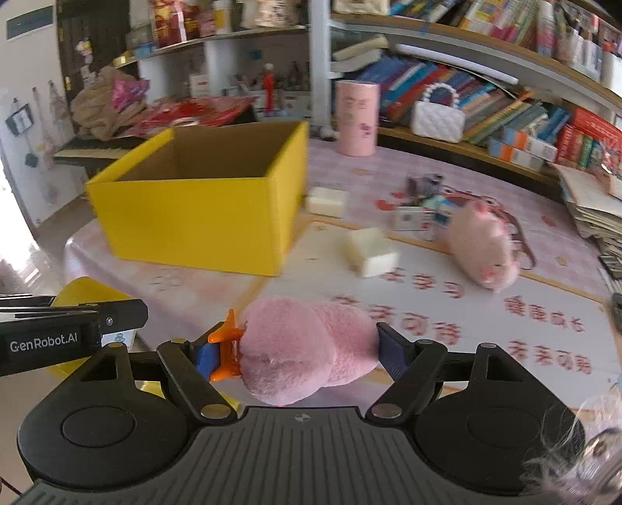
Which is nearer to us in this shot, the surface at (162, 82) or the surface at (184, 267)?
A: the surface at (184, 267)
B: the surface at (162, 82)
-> A
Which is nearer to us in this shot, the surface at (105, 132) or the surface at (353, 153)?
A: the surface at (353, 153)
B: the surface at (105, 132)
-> A
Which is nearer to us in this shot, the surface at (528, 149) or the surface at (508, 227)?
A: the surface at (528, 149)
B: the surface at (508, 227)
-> B
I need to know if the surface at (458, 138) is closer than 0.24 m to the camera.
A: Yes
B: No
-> B
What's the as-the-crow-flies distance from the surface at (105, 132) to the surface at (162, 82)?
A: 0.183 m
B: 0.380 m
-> B
